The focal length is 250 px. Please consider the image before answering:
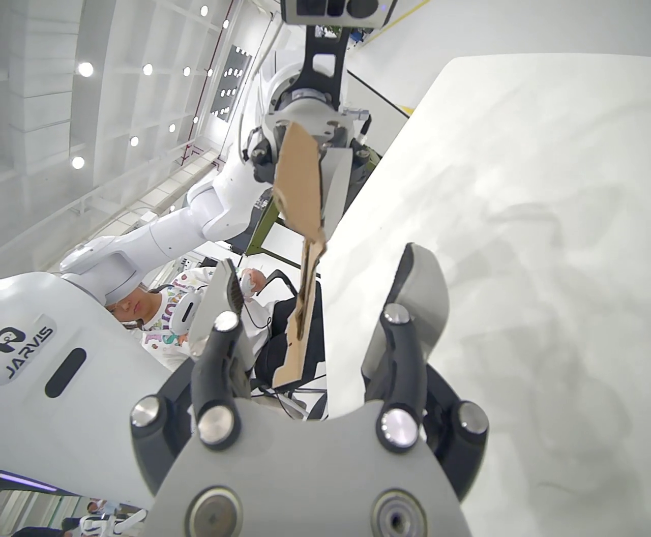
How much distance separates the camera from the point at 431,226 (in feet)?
1.22

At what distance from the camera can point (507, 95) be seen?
320mm

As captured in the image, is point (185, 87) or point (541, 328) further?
point (185, 87)

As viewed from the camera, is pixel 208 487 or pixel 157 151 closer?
pixel 208 487

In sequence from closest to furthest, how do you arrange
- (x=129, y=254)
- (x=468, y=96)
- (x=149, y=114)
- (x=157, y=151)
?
1. (x=468, y=96)
2. (x=129, y=254)
3. (x=149, y=114)
4. (x=157, y=151)

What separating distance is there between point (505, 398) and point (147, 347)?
3.358 ft

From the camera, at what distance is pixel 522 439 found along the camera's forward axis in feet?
0.57

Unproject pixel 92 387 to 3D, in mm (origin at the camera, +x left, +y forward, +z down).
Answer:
(328, 304, 192)

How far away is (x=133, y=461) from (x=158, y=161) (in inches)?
255.24

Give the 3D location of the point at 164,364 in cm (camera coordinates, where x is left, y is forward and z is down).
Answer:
(57.2, 81.3, 40.1)

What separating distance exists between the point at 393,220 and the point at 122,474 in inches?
23.69

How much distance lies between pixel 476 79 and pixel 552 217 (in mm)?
310

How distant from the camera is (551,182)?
23.1 cm

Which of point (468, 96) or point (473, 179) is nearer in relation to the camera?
point (473, 179)

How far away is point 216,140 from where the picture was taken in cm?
604.6

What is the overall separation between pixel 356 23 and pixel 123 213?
6.25 meters

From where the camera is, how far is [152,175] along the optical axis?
529.2 centimetres

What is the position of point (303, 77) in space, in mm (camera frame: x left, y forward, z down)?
(20, 209, -152)

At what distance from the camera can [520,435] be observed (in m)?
0.18

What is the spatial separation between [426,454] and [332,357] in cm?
47.2

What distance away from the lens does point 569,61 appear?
0.25 metres

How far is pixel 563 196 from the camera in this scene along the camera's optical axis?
0.22 m

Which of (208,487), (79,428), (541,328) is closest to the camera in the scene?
(208,487)
